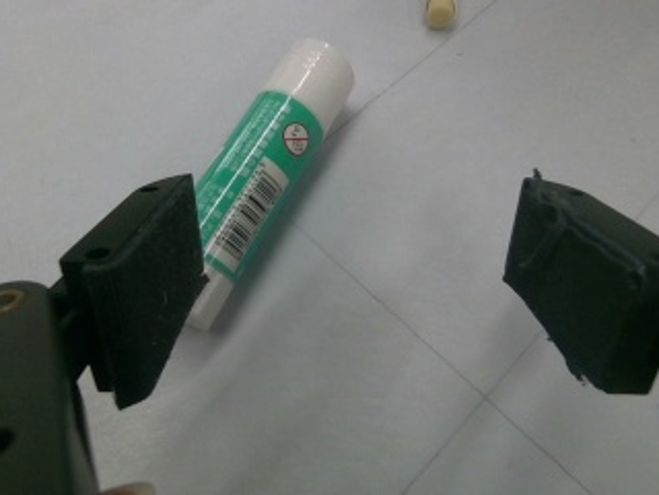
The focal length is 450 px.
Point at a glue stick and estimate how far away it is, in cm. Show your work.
Pixel: (248, 180)
Endpoints: (217, 159), (282, 199)
Size in pixels = sqrt((282 - 217)**2 + (199 - 159)**2) = 76 px
Actual size ~ 2.2 cm
Distance = focal length * actual size / size in pixels = 450 * 2.2 / 76 = 13.0 cm
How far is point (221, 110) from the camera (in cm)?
17.0
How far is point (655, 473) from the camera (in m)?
0.107
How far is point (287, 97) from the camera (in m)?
0.136
